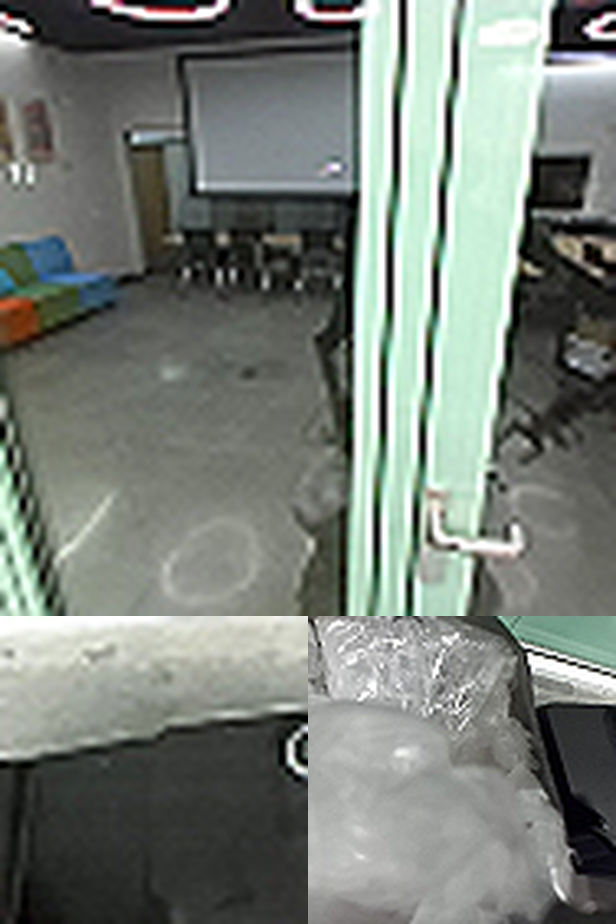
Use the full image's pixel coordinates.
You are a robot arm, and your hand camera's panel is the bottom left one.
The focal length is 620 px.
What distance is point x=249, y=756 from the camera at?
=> Approx. 67.4 cm
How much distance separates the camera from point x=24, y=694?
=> Approx. 107.7 cm
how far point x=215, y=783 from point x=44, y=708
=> Approx. 46.6 cm
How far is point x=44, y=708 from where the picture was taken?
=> Approx. 105.5 cm
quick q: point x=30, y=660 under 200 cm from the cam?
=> Yes
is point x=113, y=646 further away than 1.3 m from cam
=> No
